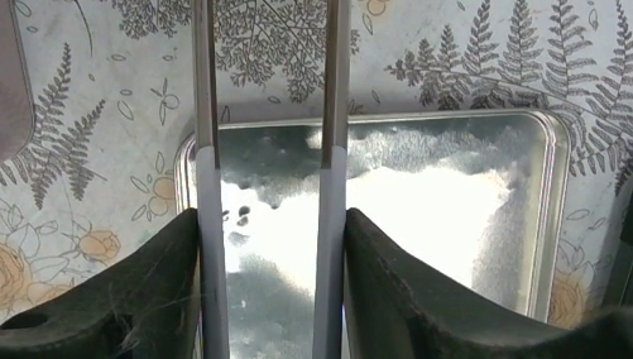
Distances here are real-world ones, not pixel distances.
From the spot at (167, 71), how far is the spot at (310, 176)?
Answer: 3.2in
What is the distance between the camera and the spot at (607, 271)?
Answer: 12.1in
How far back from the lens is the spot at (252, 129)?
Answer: 9.8in
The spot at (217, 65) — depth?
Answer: 9.4in
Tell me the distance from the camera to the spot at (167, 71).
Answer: 9.3in
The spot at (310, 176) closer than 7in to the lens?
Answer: no
